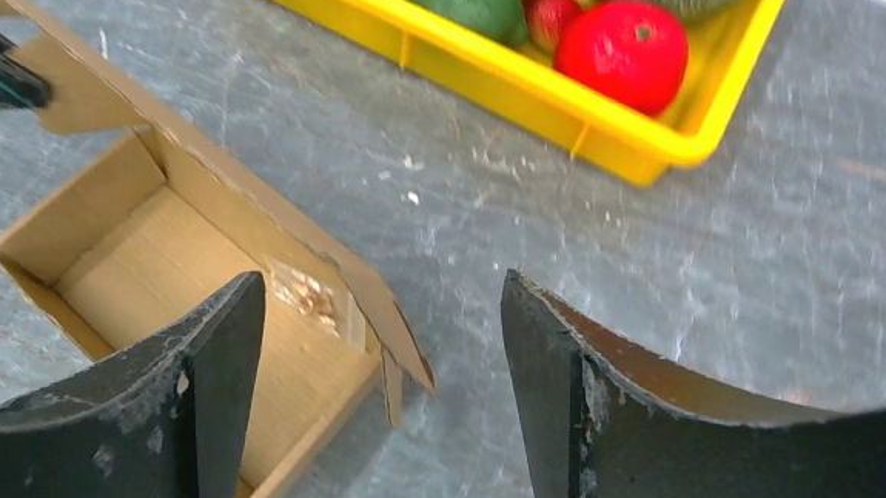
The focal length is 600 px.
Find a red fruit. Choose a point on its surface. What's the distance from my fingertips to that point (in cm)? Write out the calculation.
Where the fingertips would meet: pixel (381, 289), depth ≈ 14.9 cm
Red fruit: pixel (627, 53), depth ≈ 33.2 cm
Ahead = object depth - fingertip depth = 33.2 - 14.9 = 18.3 cm
Right of the fingertips ≈ 13.4 cm
Down from the fingertips ≈ -10.8 cm
Straight-line distance = √(ahead² + right² + down²) = √(18.3² + 13.4² + (-10.8)²) = 25.1 cm
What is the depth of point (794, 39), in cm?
43.2
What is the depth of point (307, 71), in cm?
40.8
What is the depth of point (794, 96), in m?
0.41
